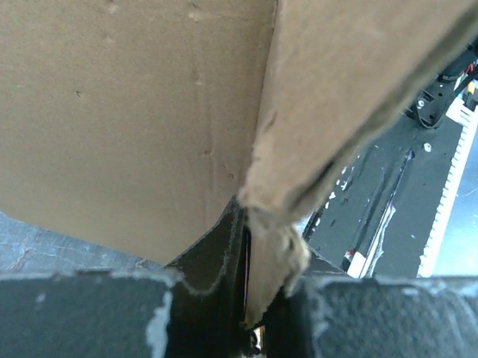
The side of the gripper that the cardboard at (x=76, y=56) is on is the left.
